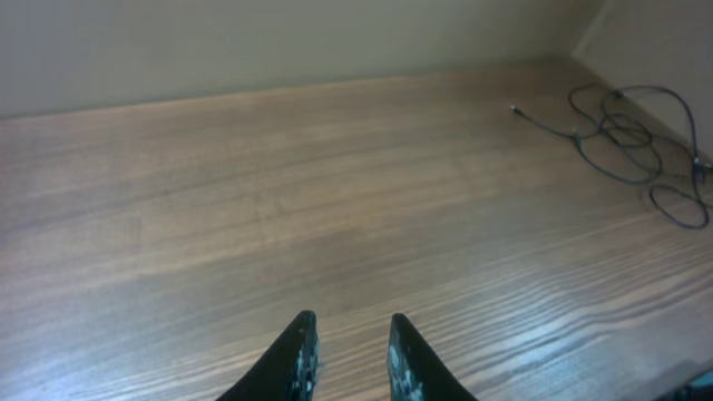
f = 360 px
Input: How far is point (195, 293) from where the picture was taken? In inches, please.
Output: 18.0 inches, roughly.
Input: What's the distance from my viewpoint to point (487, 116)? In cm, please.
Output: It's 77.9 centimetres away.
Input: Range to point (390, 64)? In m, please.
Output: I'd say 0.829 metres.
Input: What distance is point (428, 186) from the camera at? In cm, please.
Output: The depth is 62.5 centimetres.
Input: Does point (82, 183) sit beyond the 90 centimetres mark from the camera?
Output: No
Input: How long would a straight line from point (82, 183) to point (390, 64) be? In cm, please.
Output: Around 63.8 centimetres.
